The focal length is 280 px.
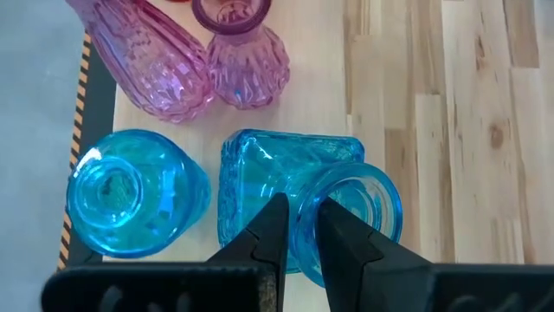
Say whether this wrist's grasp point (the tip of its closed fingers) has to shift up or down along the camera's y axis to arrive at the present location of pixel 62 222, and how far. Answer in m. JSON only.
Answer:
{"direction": "down", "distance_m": 0.247}

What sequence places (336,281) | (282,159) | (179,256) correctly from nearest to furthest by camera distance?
(336,281) → (282,159) → (179,256)

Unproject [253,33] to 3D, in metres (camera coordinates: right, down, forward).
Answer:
(-0.012, -0.059, 0.133)

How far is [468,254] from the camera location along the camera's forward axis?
0.359 m

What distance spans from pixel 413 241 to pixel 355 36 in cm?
29.1

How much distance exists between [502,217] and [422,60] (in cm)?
23.6

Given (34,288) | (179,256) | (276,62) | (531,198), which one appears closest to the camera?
(276,62)

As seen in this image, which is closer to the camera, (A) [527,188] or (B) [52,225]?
(A) [527,188]

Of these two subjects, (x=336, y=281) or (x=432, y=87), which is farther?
(x=432, y=87)

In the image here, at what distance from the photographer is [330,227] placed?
0.082m

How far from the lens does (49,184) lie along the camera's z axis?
3.879ft

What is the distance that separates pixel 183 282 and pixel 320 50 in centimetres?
23.9

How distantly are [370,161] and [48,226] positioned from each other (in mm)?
1365

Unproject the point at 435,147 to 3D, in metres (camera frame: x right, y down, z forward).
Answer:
(0.213, -0.014, 0.378)

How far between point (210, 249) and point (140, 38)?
0.154 m

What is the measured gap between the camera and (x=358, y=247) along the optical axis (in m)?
0.066

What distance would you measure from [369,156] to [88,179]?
32.4cm

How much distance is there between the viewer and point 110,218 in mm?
134

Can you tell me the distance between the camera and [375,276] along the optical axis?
0.182 feet

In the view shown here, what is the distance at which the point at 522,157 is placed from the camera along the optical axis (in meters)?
0.375

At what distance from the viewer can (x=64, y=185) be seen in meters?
1.180

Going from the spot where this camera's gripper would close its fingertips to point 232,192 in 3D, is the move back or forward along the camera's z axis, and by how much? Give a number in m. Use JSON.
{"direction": "forward", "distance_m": 0.024}

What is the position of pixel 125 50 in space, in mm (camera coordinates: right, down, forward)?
(-86, -60, 155)

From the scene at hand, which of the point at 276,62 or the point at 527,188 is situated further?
the point at 527,188

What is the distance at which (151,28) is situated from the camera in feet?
0.509

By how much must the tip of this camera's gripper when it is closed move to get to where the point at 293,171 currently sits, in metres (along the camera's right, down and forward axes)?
(-0.004, -0.013, 0.014)

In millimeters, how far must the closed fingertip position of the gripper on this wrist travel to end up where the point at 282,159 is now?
27
